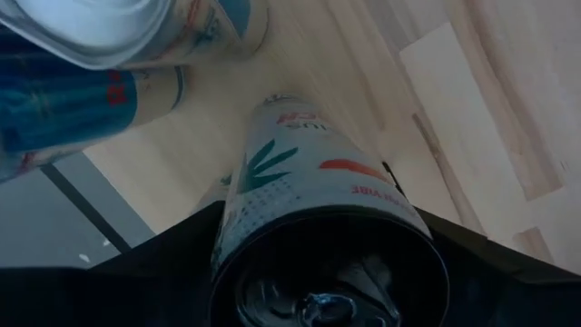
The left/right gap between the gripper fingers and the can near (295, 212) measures 1cm left.
